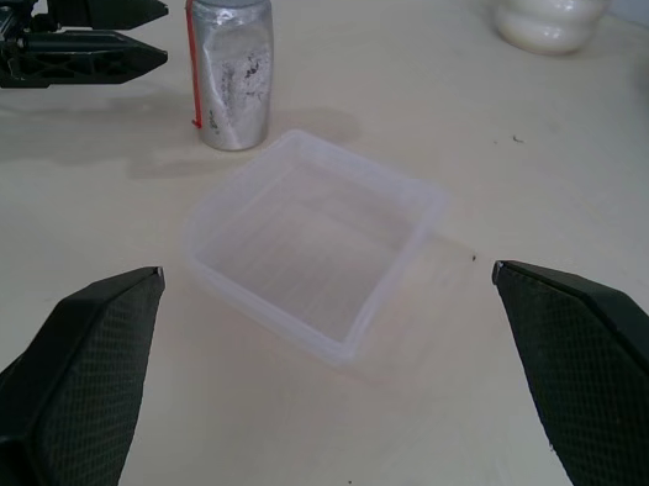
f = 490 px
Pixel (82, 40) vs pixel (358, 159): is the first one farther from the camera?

No.

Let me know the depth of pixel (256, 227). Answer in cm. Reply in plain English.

From the lens, pixel (256, 227) is about 28.7 cm away.

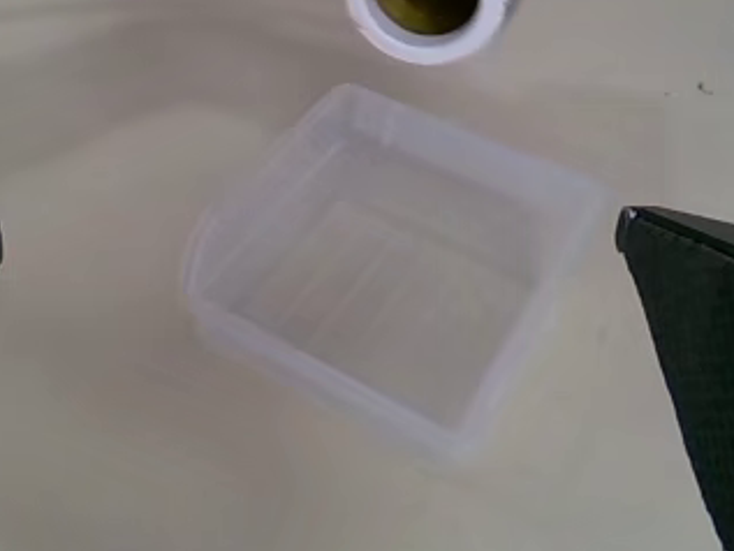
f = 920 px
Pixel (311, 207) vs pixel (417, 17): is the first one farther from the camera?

Yes.

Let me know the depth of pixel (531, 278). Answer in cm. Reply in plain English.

From the lens, pixel (531, 278) is about 32.6 cm away.

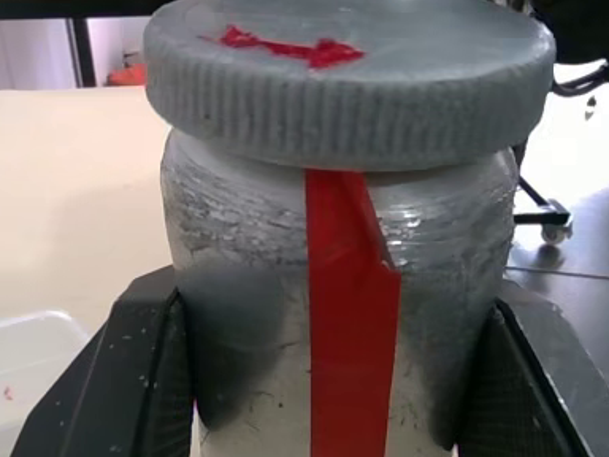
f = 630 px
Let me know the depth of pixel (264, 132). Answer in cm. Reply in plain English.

From the lens, pixel (264, 132) is about 6.2 cm away.

